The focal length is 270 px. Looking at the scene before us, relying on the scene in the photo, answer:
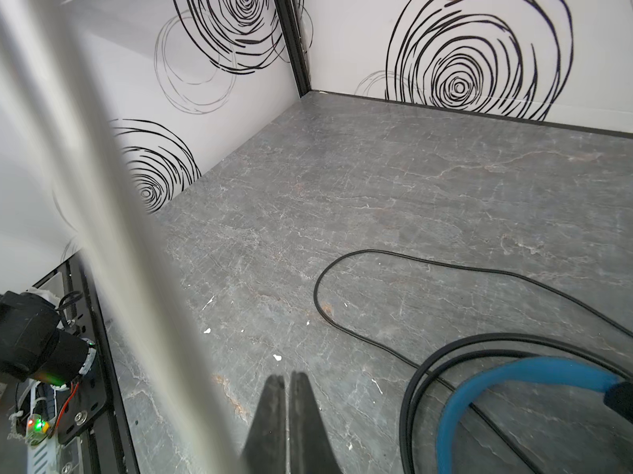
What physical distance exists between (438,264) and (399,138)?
0.275m

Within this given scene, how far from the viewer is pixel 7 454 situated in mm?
311

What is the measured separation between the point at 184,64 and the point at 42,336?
56.7 centimetres

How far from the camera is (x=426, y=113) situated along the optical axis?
555 millimetres

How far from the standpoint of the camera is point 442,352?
0.935 feet

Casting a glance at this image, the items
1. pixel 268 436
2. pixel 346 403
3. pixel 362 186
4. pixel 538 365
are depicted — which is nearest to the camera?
pixel 268 436

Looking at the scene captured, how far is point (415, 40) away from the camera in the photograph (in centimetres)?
55.2

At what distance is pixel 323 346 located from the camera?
0.320 metres

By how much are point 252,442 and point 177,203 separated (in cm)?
62.2

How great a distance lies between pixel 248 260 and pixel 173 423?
0.733 feet

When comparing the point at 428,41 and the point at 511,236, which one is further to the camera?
the point at 428,41

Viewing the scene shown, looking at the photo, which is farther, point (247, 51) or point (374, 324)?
point (247, 51)

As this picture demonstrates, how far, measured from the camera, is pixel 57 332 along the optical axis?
328mm

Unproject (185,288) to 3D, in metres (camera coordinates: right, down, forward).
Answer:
(-0.222, 0.081, 0.423)

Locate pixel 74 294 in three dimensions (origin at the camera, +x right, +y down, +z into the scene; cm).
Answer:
(-47.7, 10.7, 46.9)

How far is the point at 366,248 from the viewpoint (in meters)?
0.393

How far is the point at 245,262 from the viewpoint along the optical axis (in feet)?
1.406

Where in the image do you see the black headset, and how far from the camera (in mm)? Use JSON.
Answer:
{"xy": [509, 367], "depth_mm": 232}

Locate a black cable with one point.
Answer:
[316, 289]
